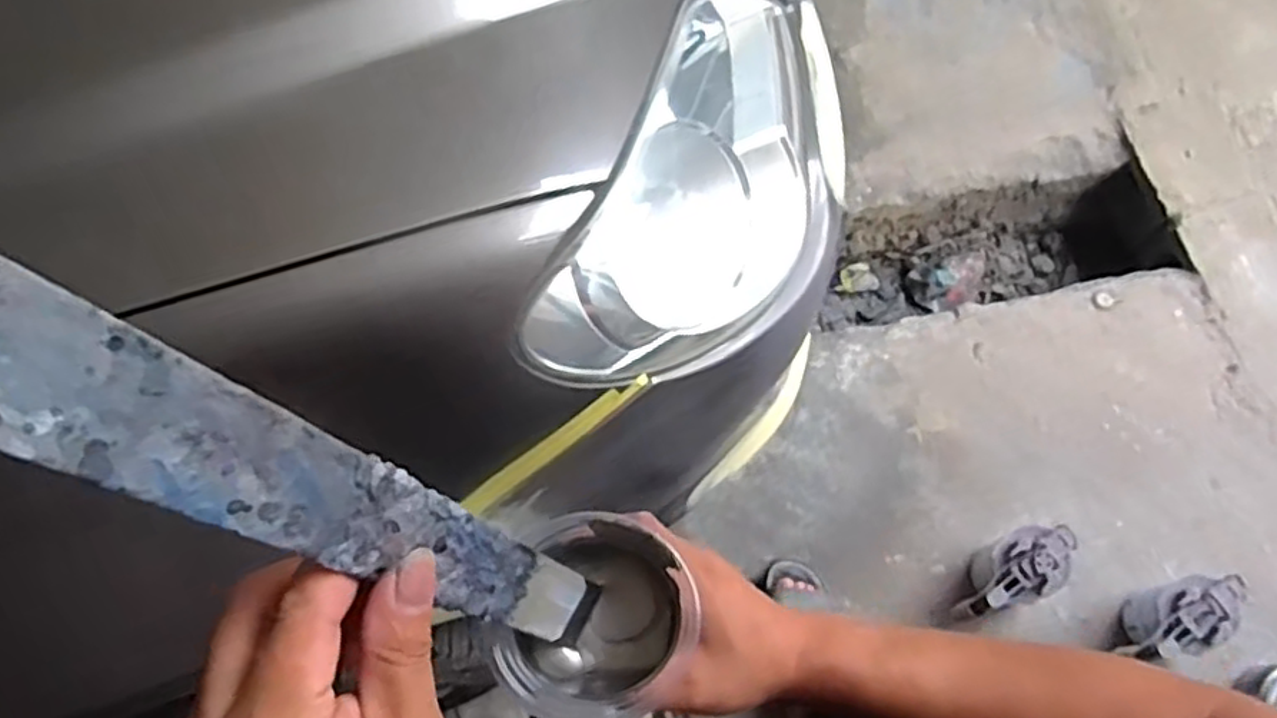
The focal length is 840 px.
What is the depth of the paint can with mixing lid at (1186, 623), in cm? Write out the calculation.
Edges: (1115, 632), (1243, 605)
Actual size ≈ 19.9 cm
Size in the image = sqrt((1243 - 1115)^2 + (632 - 605)^2) = 131 px
Depth = focal length * actual size / size in the image = 840 * 19.9 / 131 = 127.6 cm
